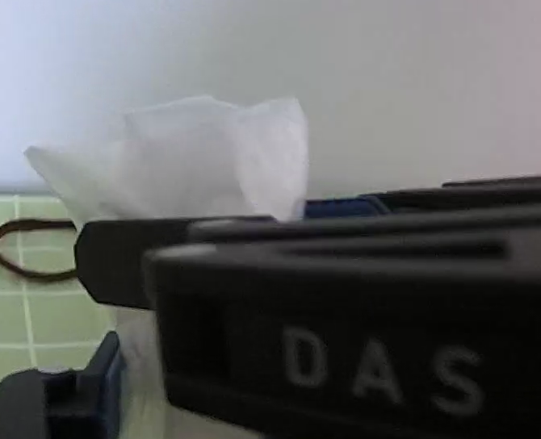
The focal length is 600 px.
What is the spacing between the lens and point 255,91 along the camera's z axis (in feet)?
1.350

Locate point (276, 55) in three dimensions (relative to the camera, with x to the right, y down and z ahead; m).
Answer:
(0.005, -0.112, 0.403)

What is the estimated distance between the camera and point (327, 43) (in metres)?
0.411

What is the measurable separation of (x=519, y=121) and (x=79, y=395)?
1.654ft

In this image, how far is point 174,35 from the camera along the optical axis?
0.375 metres

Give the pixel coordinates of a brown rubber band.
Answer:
(27, 251)

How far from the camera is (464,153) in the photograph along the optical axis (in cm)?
50.8

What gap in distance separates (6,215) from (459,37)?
36.9 cm

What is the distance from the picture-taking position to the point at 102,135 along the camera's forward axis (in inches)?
15.38

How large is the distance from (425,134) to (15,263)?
33.1 centimetres

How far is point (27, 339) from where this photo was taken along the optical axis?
328mm

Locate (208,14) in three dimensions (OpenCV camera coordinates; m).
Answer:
(-0.038, -0.133, 0.374)

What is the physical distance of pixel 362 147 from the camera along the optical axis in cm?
46.8

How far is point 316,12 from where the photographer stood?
1.300 feet

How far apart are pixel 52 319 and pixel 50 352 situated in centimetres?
2.7
